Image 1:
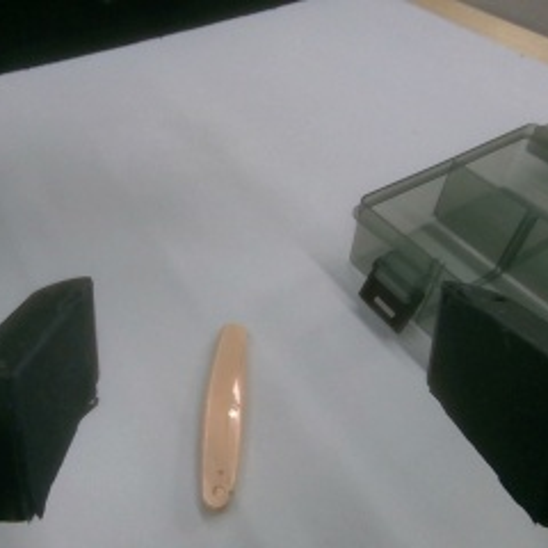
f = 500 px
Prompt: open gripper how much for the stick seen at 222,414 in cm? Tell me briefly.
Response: 1.7 cm, roughly.

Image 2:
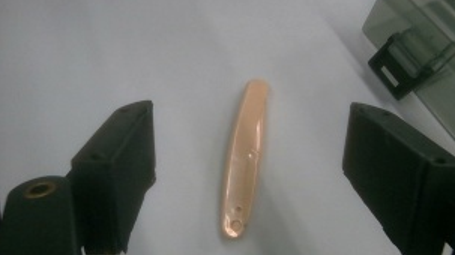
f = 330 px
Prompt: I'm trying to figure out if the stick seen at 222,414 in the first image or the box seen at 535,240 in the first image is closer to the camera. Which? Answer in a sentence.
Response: The closer one is the stick.

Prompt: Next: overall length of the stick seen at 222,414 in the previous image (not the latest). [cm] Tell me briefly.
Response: About 8.0 cm, I think.

